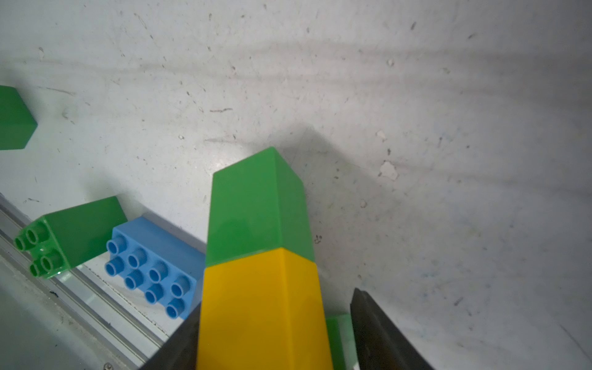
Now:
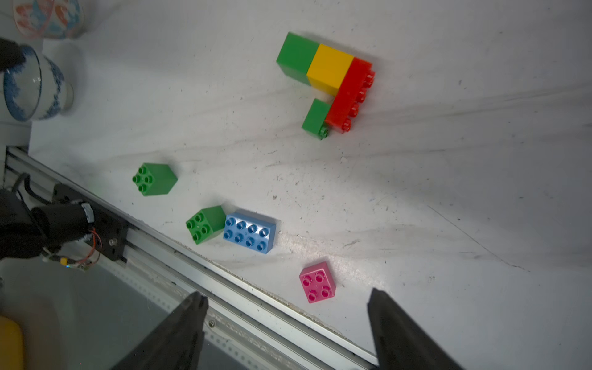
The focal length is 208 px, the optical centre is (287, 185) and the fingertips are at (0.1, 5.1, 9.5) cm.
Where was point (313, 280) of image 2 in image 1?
out of view
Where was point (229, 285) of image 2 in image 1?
[136, 325]
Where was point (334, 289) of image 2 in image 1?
out of view
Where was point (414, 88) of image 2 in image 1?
out of view
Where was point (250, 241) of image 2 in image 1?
[155, 292]
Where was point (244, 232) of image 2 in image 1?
[145, 273]
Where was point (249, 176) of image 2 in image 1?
[170, 153]
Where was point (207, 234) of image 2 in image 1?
[57, 269]
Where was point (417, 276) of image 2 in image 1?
out of view
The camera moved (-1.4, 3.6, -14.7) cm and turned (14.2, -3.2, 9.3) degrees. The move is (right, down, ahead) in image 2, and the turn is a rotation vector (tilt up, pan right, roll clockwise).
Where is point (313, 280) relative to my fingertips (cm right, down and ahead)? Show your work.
In image 1: out of view, so can't triangulate
Depth by eye: about 23.5 cm
Right of the camera: about 2.9 cm
Down from the camera: about 10.0 cm
Offset = (right, down, depth) - fingertips = (2.9, 10.0, 23.5) - (0.1, 5.1, 9.5) = (2.8, 4.9, 14.0) cm
Would the fingertips close on that exact spot? no
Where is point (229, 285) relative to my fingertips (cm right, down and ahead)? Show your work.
In image 1: (136, 325)
Lens distortion: small
Without the rotation = (136, 325) rotated by (-14.2, 3.2, -9.3) degrees = (152, 438)
Parallax in y = 438 - 285 = 153 px
Pixels from centre = 438 - 185 = 253 px
Depth = (focal length * move down - pixels from centre * move ahead) / parallax = (208 * 3.6 - 253 * (-14.7)) / 153 = (748.8 - (-3719.1)) / 153 = 4467.9 / 153 = 29.2 cm
Right of the camera: about -8.2 cm
Down from the camera: about 13.2 cm
Offset = (right, down, depth) - fingertips = (-8.2, 13.2, 29.2) - (0.1, 5.1, 9.5) = (-8.3, 8.1, 19.7) cm
Would the fingertips close on that exact spot? no
